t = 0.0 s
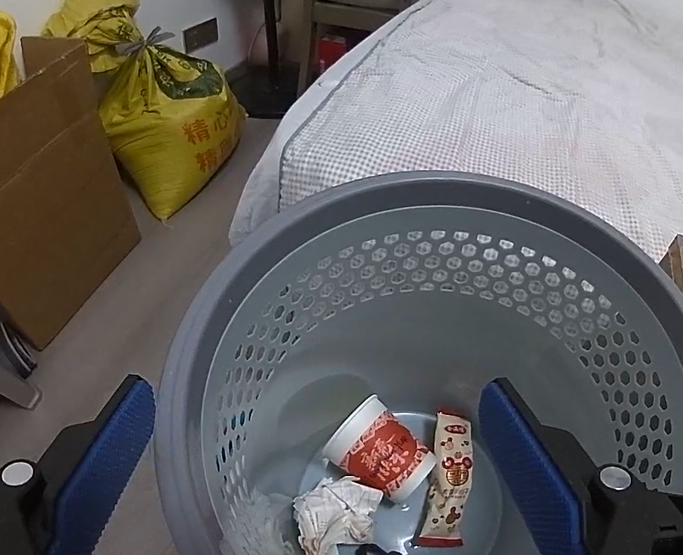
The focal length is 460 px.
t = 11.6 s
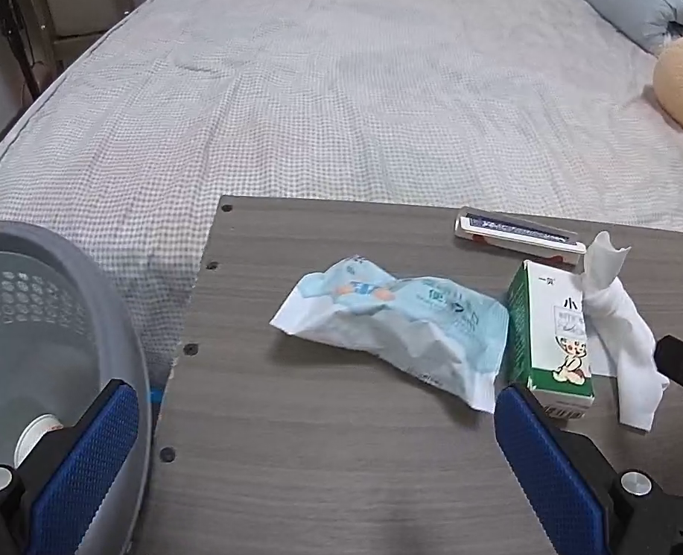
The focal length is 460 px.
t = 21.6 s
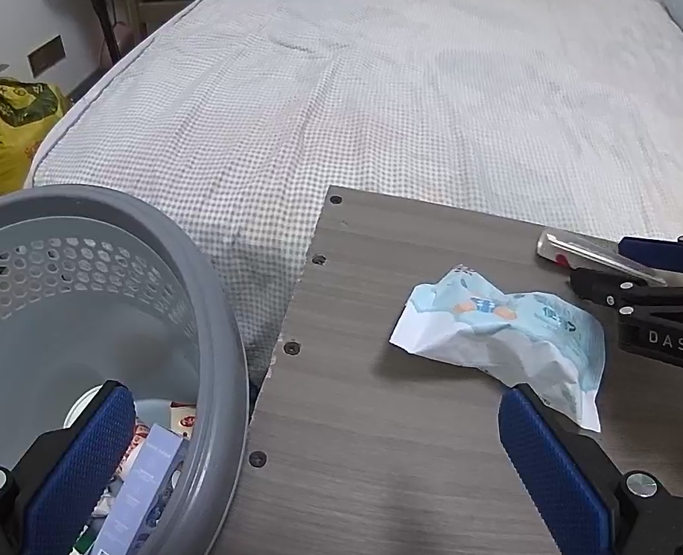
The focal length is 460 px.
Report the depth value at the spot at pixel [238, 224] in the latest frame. Approx. 0.41 meters.
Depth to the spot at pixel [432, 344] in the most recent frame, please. Approx. 0.19 meters.
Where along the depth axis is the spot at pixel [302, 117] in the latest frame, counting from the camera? Approx. 0.48 meters.
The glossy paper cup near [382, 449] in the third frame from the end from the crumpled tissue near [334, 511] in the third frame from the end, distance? Approx. 0.06 meters.
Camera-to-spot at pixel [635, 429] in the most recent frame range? Approx. 0.19 meters.
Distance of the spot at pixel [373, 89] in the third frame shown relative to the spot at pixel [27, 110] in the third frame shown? Approx. 0.96 meters.
